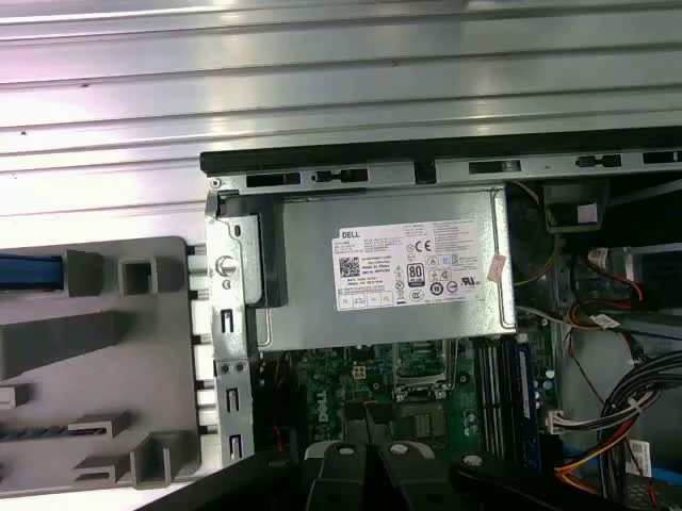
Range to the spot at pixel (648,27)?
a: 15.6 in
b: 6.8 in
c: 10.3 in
a
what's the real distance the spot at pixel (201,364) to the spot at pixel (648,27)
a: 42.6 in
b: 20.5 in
b
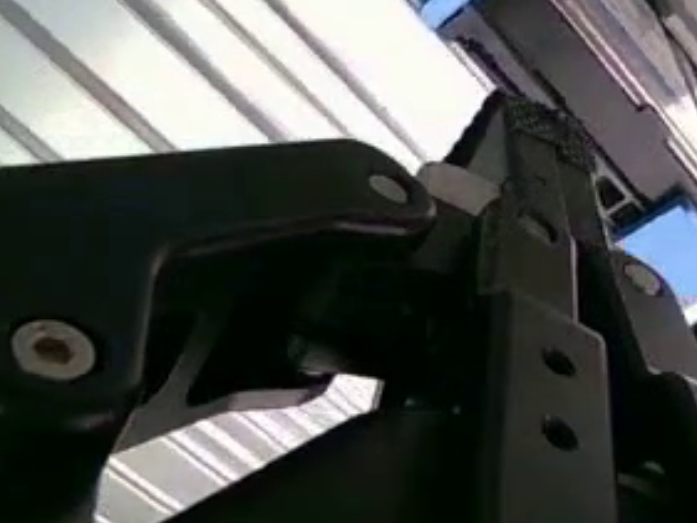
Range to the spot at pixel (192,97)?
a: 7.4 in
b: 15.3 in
b
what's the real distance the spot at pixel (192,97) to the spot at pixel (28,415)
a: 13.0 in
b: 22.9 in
a
